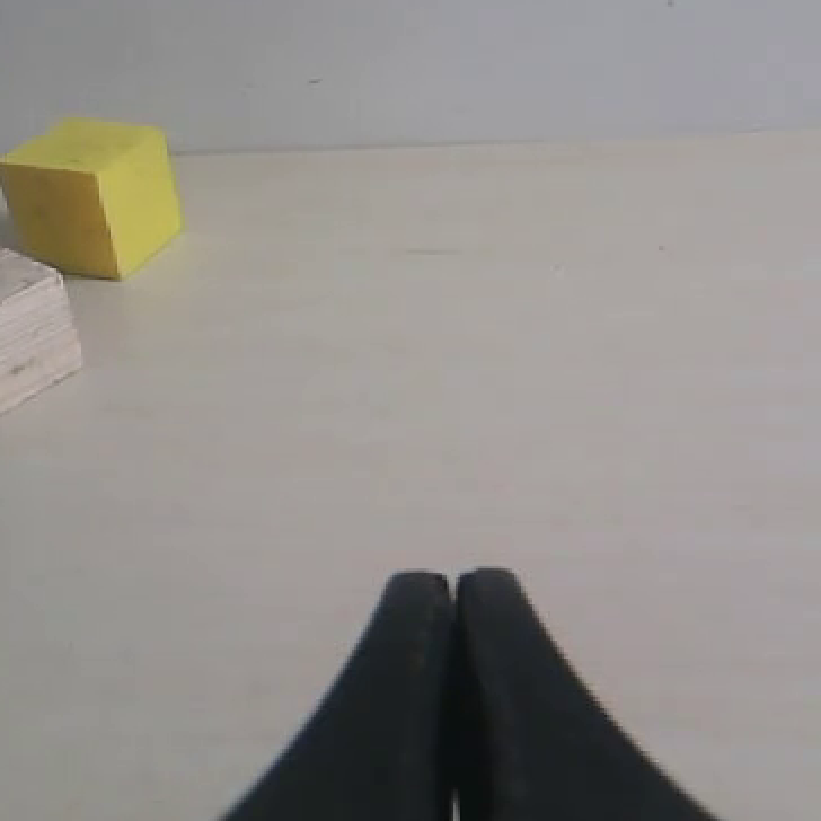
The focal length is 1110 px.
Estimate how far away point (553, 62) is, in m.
0.659
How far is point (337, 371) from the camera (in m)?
0.489
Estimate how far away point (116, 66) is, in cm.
67.9
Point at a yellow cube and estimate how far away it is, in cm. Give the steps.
Pixel: (89, 190)
Edge pixels: (15, 218), (173, 179)
Span in pixels = sqrt((173 - 15)**2 + (218 - 179)**2) = 163 px
Real span ~ 8.1 cm
Distance from the camera = focal length * real span / span in pixels = 1110 * 8.1 / 163 = 55.2 cm
